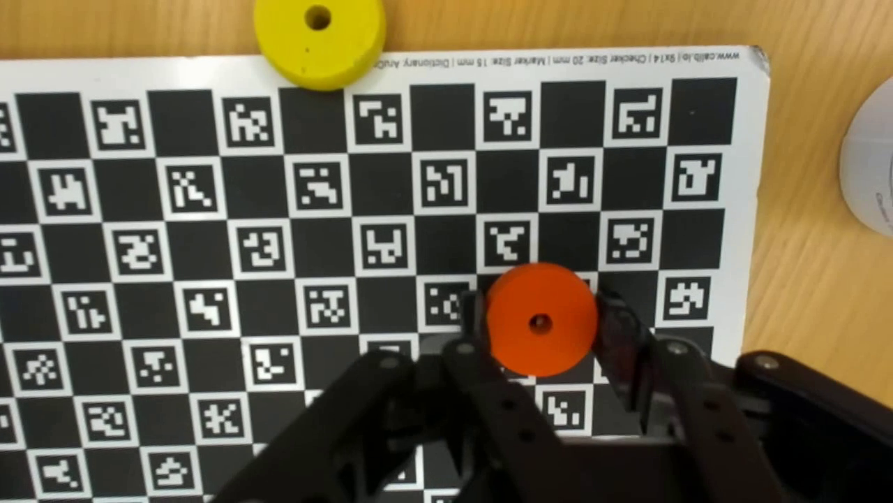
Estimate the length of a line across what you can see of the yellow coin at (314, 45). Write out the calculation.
Physical size ≈ 3.4 cm
Edge pixels: (259, 45), (383, 45)
Size in pixels = 383 − 259 = 124 px
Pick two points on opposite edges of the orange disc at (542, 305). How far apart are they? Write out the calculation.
Physical size ≈ 3.6 cm
Edge pixels: (542, 263), (542, 376)
Size in pixels = 376 − 263 = 113 px
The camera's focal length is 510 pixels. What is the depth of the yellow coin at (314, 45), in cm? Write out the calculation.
Distance = focal length × physical size / size in pixels = 510 × 3.4 / 124 = 14.0 cm
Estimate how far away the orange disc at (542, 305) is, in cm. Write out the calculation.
Distance = focal length × physical size / size in pixels = 510 × 3.6 / 113 = 16.2 cm
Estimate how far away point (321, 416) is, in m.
0.100
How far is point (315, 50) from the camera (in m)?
0.143
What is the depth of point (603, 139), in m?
0.159
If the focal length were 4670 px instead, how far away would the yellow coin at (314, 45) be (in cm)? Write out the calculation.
Distance = focal length × physical size / size in pixels = 4670 × 3.4 / 124 = 128.0 cm
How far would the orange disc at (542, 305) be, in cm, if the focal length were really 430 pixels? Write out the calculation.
Distance = focal length × physical size / size in pixels = 430 × 3.6 / 113 = 13.7 cm
